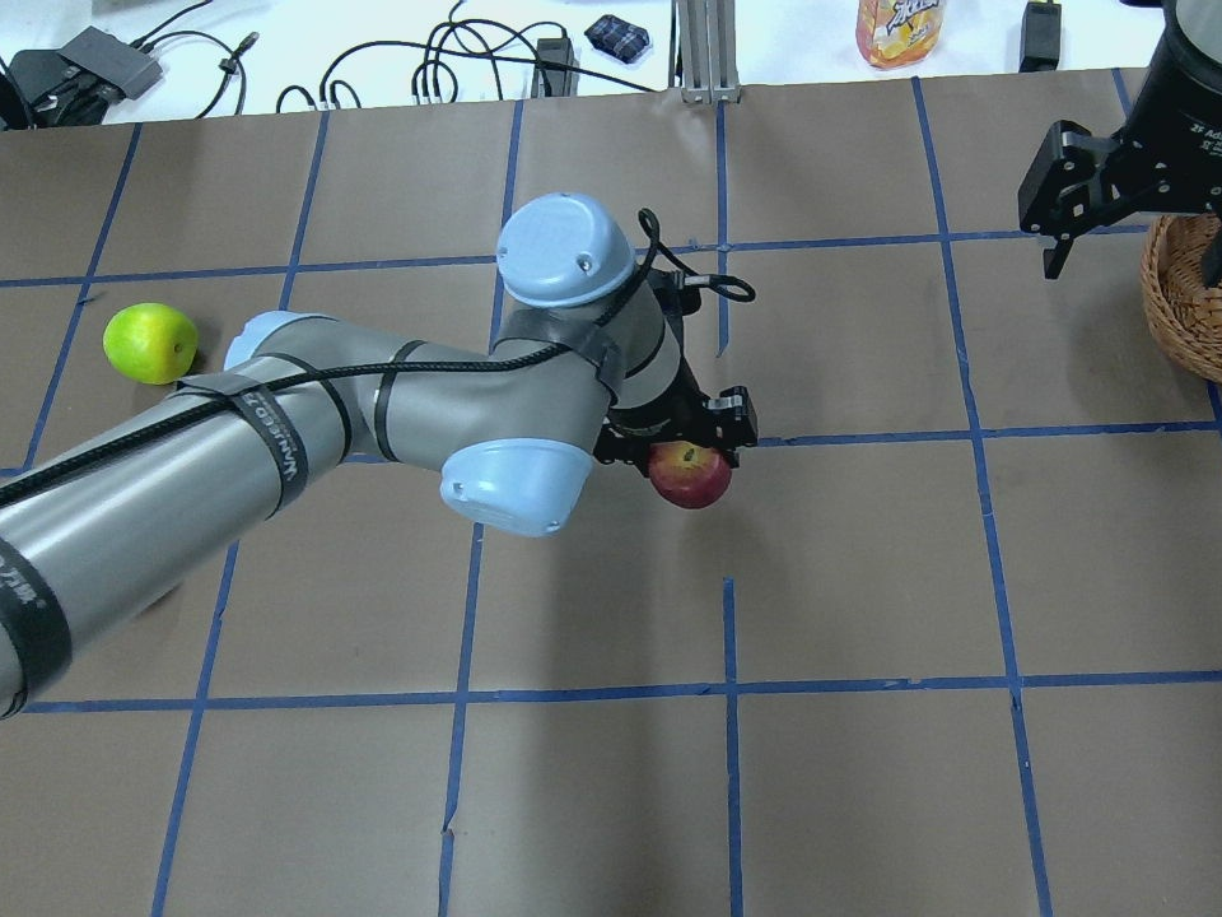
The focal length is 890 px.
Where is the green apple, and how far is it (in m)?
(153, 343), 0.895 m
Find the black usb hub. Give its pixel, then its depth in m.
(77, 83), 1.228 m
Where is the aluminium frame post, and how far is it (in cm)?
(707, 28), 97.2 cm
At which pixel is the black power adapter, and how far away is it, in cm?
(556, 68), 118.4 cm
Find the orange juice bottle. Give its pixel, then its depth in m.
(891, 35), 1.135 m
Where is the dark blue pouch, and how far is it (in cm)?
(625, 41), 120.4 cm
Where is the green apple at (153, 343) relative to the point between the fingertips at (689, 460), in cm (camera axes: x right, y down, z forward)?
-54.1, -11.8, 9.6
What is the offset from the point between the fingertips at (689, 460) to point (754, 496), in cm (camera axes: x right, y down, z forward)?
6.2, 3.5, 6.1
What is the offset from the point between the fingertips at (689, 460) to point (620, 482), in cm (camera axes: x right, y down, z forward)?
-6.9, 2.1, 7.1
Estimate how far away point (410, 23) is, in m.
1.275
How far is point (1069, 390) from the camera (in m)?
0.887
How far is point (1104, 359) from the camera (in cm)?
90.0
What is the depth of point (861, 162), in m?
1.022
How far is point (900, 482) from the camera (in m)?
0.859
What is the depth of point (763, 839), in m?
0.728
